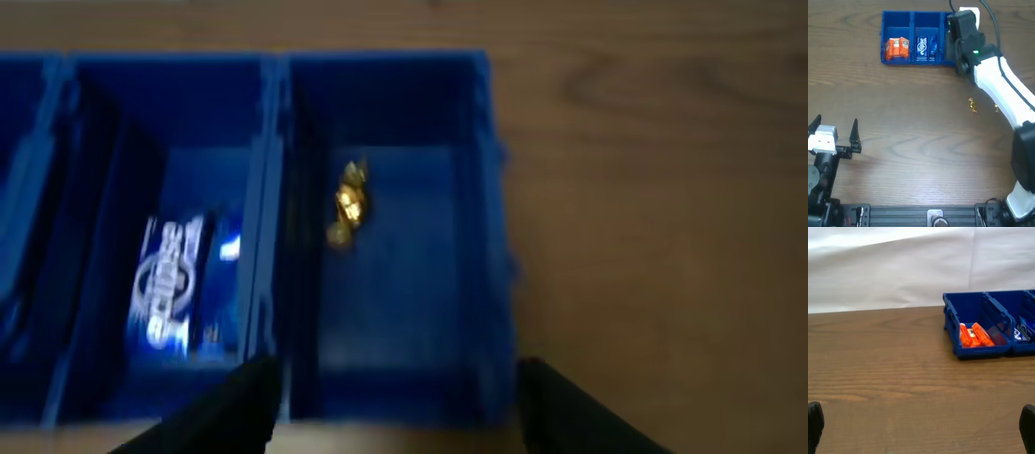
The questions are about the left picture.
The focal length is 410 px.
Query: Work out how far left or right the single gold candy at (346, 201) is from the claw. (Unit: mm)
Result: left by 35 millimetres
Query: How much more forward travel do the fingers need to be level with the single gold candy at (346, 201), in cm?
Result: 14.9 centimetres
